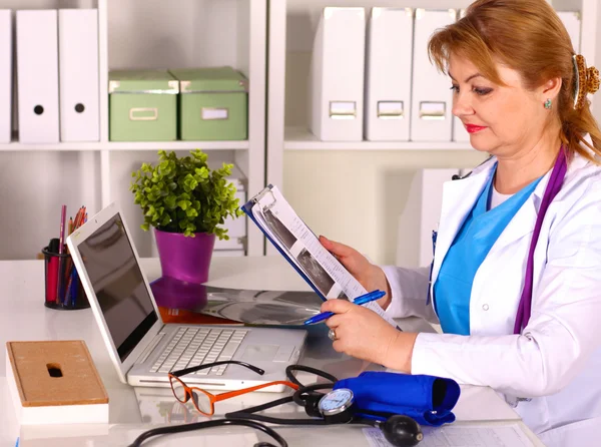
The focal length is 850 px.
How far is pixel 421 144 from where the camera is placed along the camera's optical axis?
2.70 metres

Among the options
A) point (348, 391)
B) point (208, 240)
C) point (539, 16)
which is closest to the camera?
point (348, 391)

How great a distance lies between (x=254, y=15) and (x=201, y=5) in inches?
16.2

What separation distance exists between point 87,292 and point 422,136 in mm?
1661

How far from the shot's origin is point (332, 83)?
2.63 meters

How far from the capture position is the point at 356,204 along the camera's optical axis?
3.13 metres

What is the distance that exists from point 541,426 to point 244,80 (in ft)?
5.07

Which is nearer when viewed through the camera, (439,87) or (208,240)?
(208,240)

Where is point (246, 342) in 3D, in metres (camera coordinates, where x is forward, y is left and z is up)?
(1.41, 0.09, -0.20)

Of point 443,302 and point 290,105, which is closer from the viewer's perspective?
point 443,302

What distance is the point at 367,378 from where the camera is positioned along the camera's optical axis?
1155 mm

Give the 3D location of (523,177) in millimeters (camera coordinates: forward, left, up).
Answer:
(1574, -414, 85)

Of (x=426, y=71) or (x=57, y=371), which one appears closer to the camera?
(x=57, y=371)

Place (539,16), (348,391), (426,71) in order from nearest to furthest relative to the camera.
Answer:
(348,391)
(539,16)
(426,71)

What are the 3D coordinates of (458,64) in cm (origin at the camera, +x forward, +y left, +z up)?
(152, -28, 28)

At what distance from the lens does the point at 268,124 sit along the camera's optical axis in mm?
2658

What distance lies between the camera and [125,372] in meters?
1.27

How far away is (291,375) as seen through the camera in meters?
1.25

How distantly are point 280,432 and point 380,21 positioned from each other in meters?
1.75

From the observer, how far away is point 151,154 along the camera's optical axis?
302 centimetres

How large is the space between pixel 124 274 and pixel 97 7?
4.88 feet

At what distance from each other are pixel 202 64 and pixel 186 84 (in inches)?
15.8

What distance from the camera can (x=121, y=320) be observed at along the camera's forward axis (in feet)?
4.36
